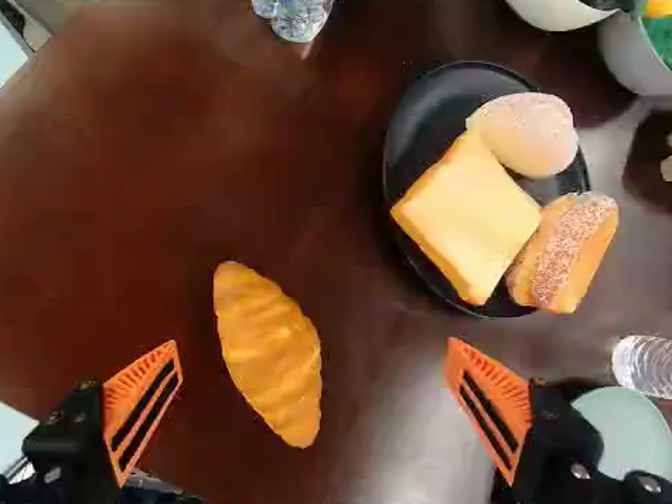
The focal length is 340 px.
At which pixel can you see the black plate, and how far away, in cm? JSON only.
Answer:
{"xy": [419, 130], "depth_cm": 32.7}

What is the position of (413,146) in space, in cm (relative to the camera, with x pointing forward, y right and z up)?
(32.3, 7.1, 9.7)

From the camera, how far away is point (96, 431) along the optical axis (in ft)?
0.348

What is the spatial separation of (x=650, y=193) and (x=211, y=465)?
589mm

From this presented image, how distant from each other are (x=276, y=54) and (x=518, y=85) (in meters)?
0.259

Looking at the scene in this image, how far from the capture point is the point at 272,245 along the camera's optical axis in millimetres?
269

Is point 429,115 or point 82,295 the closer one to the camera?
point 82,295

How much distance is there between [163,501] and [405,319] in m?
0.852

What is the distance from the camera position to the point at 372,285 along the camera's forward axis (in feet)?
0.981

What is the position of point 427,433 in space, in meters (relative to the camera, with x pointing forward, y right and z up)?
(0.303, 0.082, -0.164)

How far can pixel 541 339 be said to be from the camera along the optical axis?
0.364 metres

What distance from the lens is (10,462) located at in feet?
2.376

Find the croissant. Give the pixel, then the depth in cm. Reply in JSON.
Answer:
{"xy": [270, 363], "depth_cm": 21.7}

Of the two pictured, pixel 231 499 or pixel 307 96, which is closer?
pixel 231 499

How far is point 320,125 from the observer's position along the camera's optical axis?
11.69 inches

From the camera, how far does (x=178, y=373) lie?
175mm

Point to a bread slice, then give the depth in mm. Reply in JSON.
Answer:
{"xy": [464, 218], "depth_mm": 295}

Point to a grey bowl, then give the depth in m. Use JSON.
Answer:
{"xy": [640, 61], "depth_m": 0.403}

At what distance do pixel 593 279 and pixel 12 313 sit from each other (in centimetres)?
54.2

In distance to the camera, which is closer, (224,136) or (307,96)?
(224,136)

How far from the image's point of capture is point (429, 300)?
319mm
